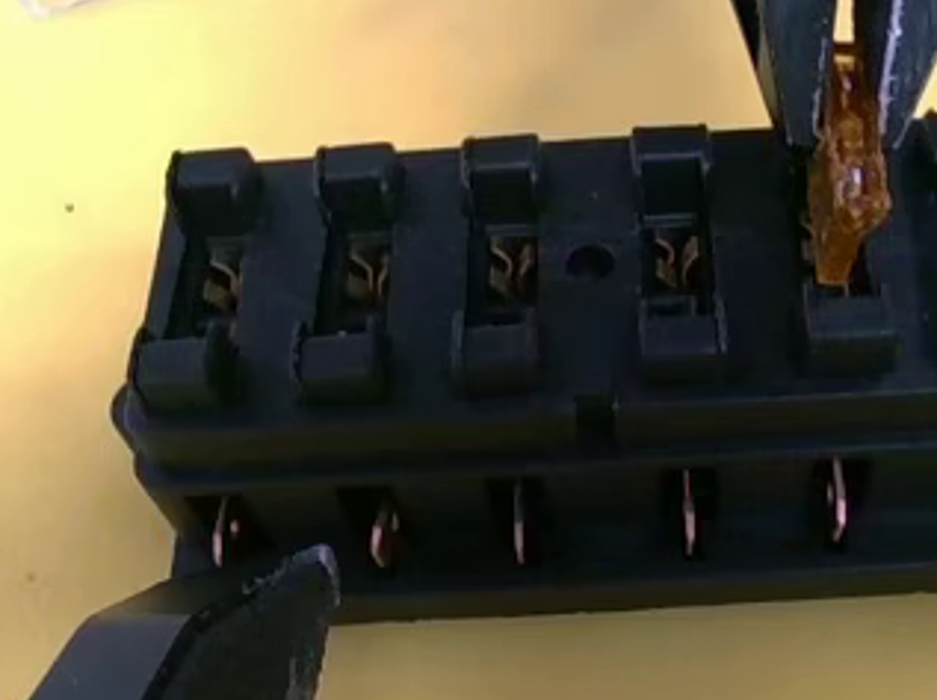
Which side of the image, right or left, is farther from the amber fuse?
Left.

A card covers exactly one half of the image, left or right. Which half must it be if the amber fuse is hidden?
Right.

